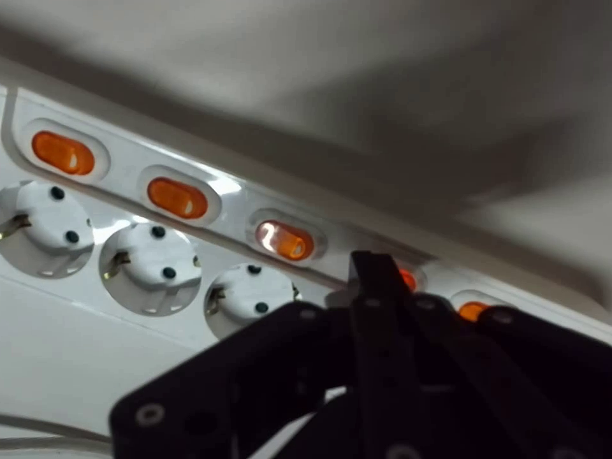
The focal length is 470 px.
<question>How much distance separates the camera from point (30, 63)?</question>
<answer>0.185 m</answer>
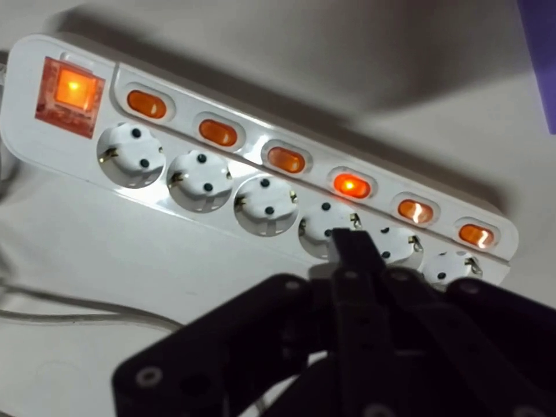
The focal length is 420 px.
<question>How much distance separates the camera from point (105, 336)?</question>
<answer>0.341 m</answer>
